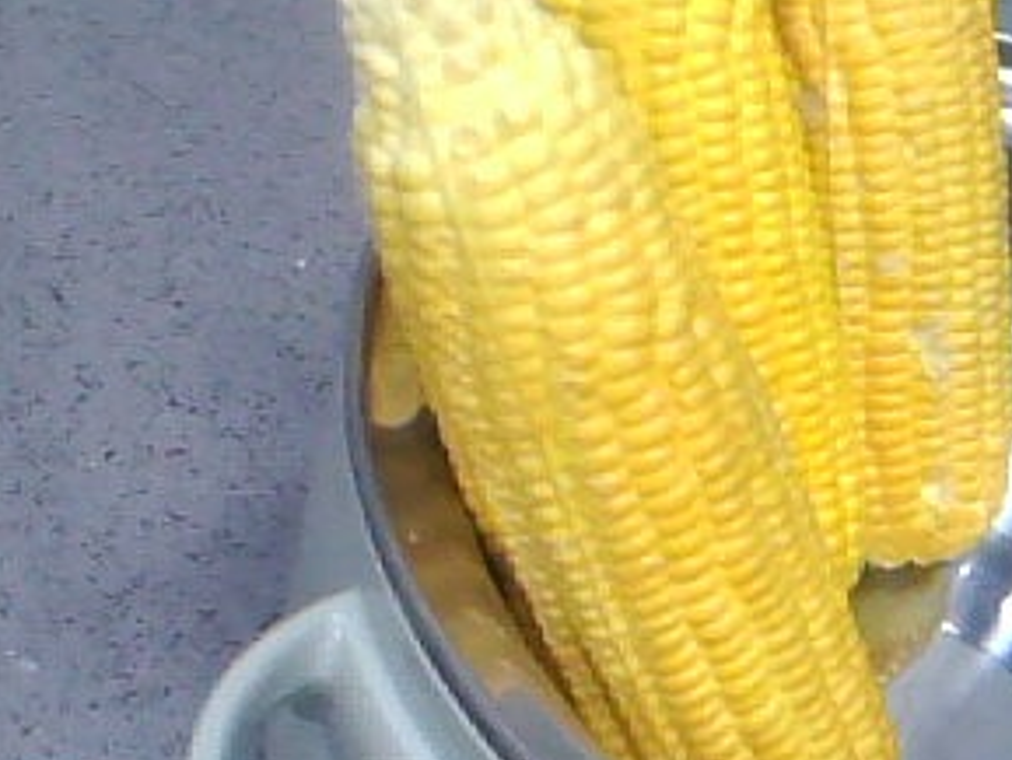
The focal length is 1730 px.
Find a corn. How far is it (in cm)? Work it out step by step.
Location: (593, 380)
Edge pixels: (443, 440), (722, 310)
Size in pixels = sqrt((722 - 443)^2 + (440 - 310)^2) = 308 px
Real size: about 4.5 cm
Distance from the camera = focal length * real size / size in pixels = 1730 * 4.5 / 308 = 25.3 cm
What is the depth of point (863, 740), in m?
0.29
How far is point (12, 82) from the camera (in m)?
0.51
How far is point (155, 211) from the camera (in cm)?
48.5
